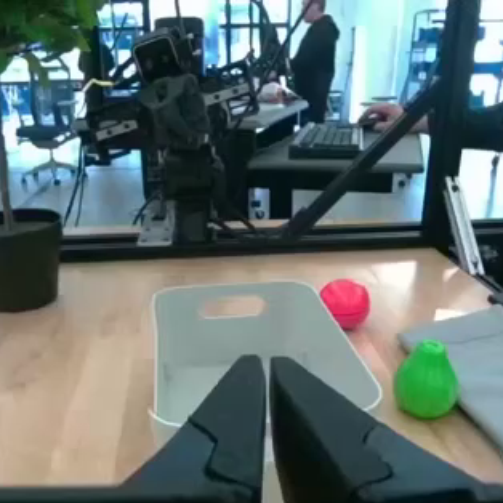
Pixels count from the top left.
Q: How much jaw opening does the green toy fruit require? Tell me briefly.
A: A gripper closing on the green toy fruit needs an opening of about 4.4 centimeters.
